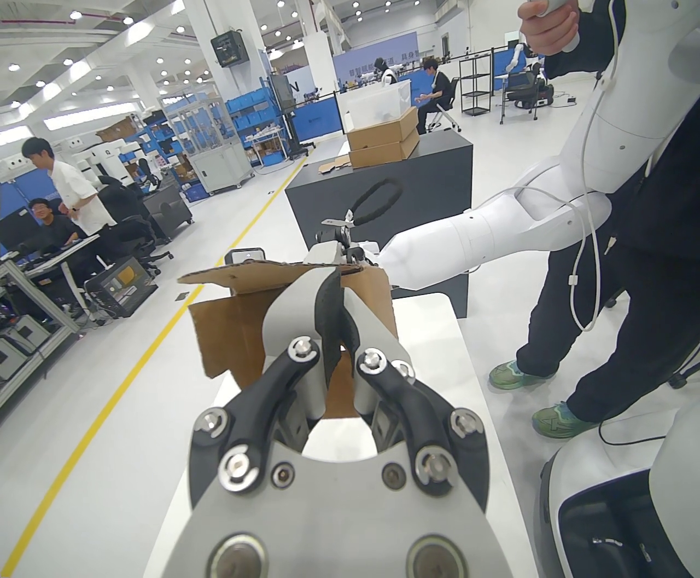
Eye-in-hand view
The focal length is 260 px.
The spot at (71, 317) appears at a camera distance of 2.43 meters.
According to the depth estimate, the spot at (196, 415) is 1.37 meters from the camera.
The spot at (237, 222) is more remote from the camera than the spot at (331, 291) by 3.58 meters.
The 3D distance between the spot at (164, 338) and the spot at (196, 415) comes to 0.91 meters.
